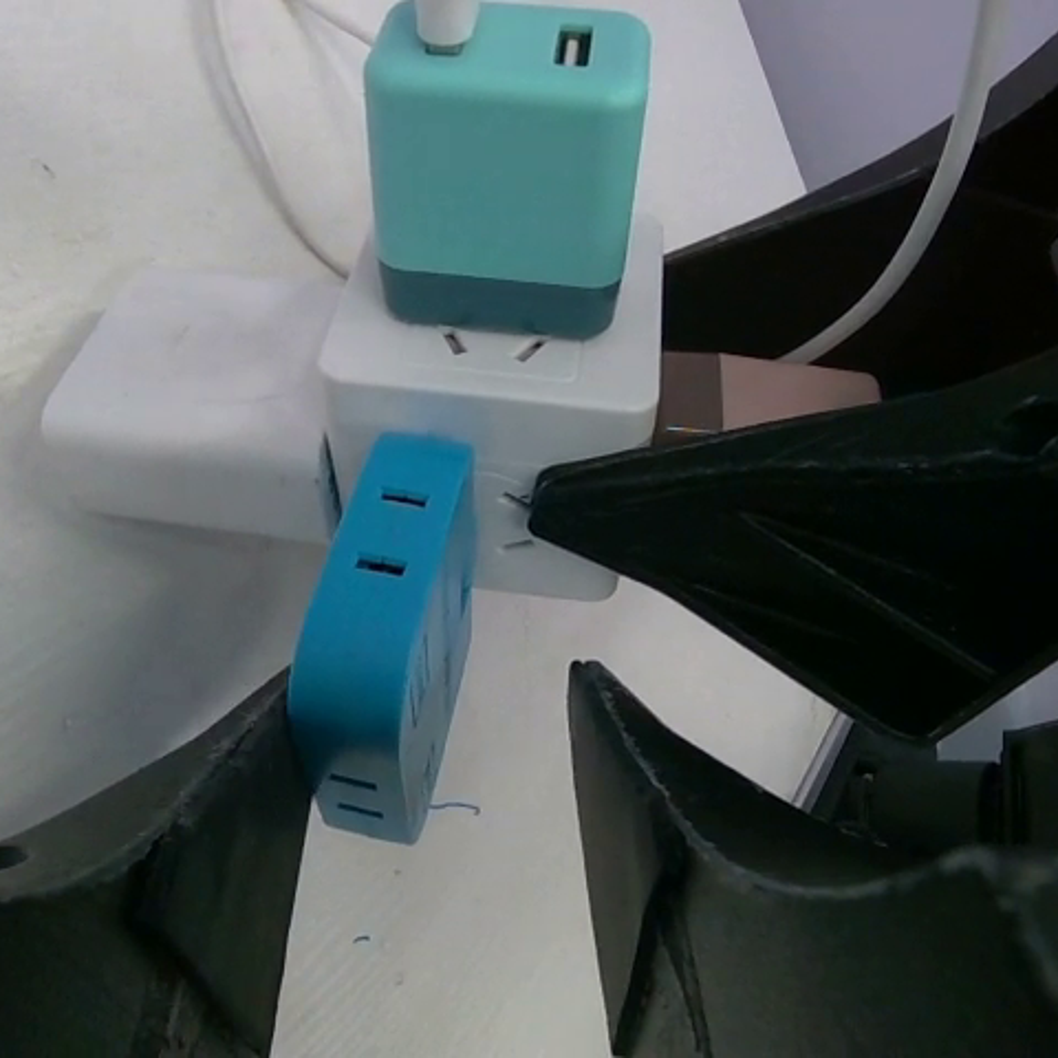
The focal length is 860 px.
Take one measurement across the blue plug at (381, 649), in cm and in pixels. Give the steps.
Actual size ~ 6.6 cm
Opposite edges: (339, 827), (433, 437)
Apparent size = sqrt((433 - 339)**2 + (827 - 437)**2) = 401 px
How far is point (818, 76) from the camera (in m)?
0.543
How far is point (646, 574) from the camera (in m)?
0.158
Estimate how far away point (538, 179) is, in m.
0.125
